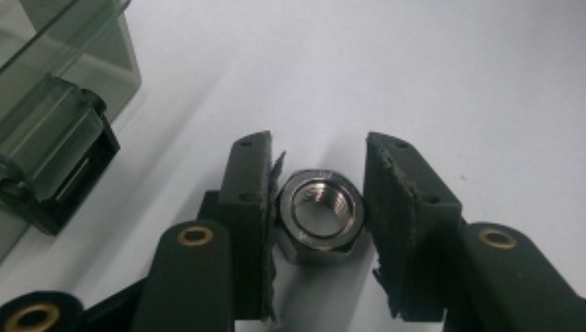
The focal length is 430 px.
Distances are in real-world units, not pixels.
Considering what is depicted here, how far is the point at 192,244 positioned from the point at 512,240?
49mm

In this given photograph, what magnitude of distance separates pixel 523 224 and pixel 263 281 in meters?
0.084

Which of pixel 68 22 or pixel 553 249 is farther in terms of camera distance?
pixel 553 249

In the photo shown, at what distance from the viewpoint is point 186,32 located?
0.466 feet

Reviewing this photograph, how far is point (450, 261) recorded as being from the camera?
0.069 metres

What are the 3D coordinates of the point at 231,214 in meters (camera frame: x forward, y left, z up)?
(0.071, 0.010, -0.008)

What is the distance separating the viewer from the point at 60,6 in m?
0.111

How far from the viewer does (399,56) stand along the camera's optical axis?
14.7 cm

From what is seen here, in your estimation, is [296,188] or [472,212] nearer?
[296,188]

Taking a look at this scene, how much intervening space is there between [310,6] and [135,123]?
0.252 ft

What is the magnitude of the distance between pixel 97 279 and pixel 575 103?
0.157 m

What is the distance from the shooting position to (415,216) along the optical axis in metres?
0.071

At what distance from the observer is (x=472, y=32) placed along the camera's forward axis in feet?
0.516

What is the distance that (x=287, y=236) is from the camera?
0.088 meters

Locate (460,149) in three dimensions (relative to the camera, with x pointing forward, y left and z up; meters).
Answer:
(0.131, -0.051, 0.005)

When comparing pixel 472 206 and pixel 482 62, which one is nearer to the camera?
pixel 472 206

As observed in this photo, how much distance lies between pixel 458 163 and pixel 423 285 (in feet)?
0.211

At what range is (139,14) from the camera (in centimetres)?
14.4

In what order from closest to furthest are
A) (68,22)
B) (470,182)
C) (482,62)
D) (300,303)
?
(68,22)
(300,303)
(470,182)
(482,62)

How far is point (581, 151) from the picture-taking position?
0.448ft

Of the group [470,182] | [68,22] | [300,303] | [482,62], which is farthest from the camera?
[482,62]

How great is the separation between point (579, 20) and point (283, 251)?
0.152 metres

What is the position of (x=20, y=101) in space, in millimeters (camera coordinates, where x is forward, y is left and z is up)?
(78, 51, 12)
